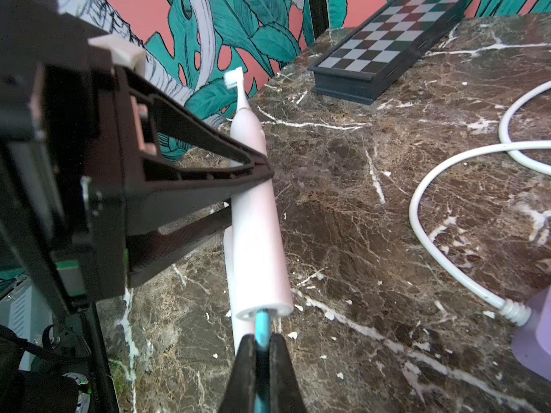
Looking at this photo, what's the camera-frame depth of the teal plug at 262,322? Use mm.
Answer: About 89 mm from the camera.
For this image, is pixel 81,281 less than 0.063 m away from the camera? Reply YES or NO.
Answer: NO
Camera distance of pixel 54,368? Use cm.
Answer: Somewhere near 23 cm.
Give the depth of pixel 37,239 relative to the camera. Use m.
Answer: The camera is 0.06 m from pixel 37,239.
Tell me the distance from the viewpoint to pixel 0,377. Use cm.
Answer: 16 cm.
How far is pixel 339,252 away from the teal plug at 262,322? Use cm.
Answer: About 16 cm.
